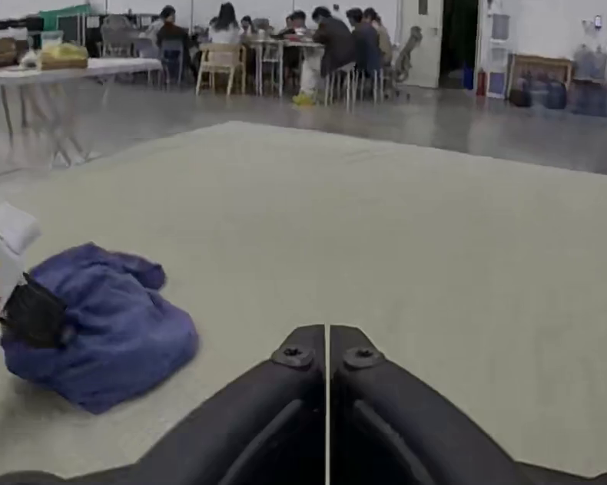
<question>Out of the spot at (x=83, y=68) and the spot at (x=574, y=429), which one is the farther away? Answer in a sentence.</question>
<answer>Of the pair the spot at (x=83, y=68) and the spot at (x=574, y=429), the one farther out is the spot at (x=83, y=68).</answer>
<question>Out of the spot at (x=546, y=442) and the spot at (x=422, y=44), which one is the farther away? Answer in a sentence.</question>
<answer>Of the pair the spot at (x=546, y=442) and the spot at (x=422, y=44), the one farther out is the spot at (x=422, y=44).</answer>
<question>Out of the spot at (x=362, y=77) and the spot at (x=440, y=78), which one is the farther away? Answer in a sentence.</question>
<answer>Of the pair the spot at (x=362, y=77) and the spot at (x=440, y=78), the one farther out is the spot at (x=440, y=78).</answer>
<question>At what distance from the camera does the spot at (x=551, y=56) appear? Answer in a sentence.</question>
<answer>In this image, the depth of the spot at (x=551, y=56) is roughly 18.1 feet.</answer>
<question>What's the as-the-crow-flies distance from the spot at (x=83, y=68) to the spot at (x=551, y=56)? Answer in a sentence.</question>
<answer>From the spot at (x=83, y=68) to the spot at (x=551, y=56) it is 21.8 feet.</answer>
